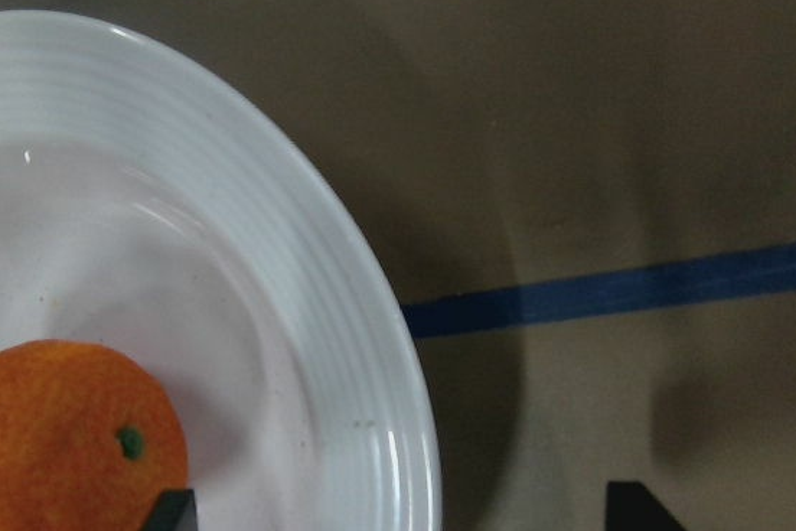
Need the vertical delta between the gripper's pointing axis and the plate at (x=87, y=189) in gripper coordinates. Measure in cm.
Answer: Up by 7.3 centimetres.
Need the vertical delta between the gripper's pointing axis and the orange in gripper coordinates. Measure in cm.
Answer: Up by 1.4 centimetres.
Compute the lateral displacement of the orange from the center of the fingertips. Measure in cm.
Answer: Left by 8.2 centimetres.
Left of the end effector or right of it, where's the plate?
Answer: Left.
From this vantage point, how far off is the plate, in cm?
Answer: 18.3 centimetres.
